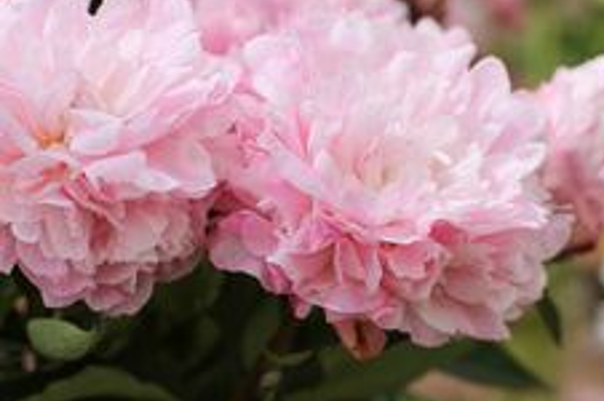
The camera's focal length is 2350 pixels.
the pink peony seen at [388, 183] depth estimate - 86.7cm.
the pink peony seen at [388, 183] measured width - 13.8cm.
